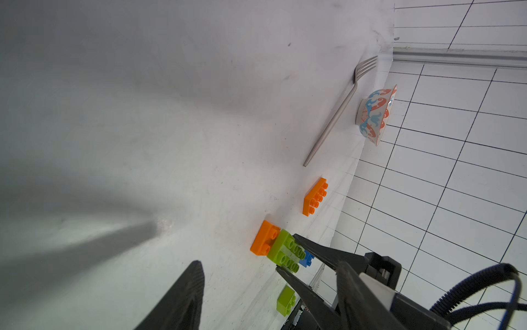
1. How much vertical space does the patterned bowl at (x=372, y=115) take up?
about 5.1 centimeters
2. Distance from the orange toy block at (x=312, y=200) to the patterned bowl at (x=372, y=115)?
about 21.5 centimeters
